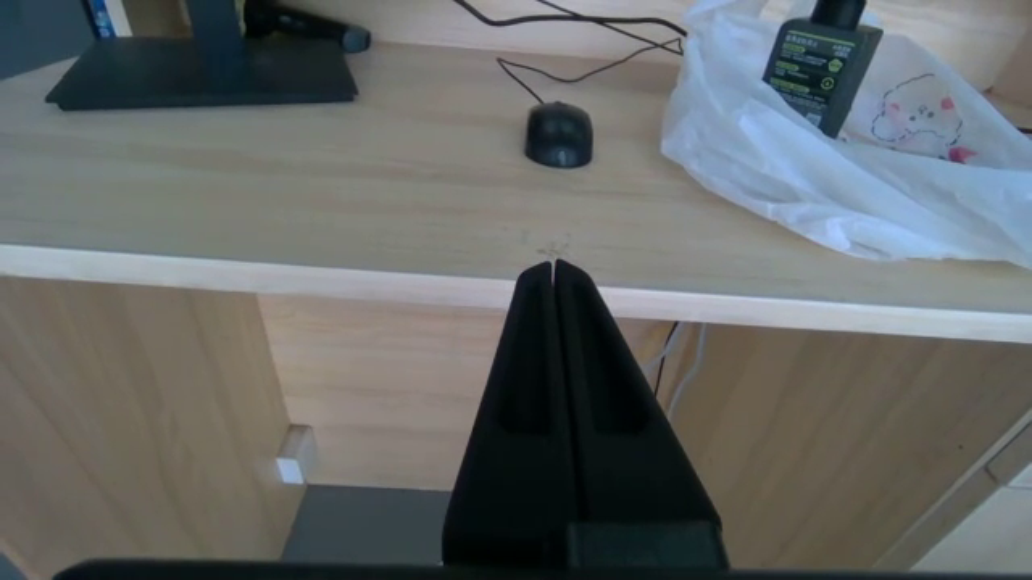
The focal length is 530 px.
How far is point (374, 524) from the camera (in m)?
1.14
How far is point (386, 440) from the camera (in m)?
1.11
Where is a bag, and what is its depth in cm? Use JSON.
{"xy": [911, 190], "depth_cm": 29.7}
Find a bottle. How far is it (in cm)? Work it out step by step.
Position in the image: (826, 47)
Edges: (778, 38), (862, 75)
Span in the image = sqrt((862 - 778)^2 + (75 - 38)^2) = 92 px
Real span ≈ 6.8 cm
Distance = focal length * real span / span in the image = 530 * 6.8 / 92 = 39.2 cm
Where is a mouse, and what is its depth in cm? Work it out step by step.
Position in the image: (560, 136)
Edges: (526, 135), (592, 135)
Span in the image = 592 - 526 = 66 px
Real span ≈ 5.2 cm
Distance = focal length * real span / span in the image = 530 * 5.2 / 66 = 41.8 cm
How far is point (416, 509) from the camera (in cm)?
117.2
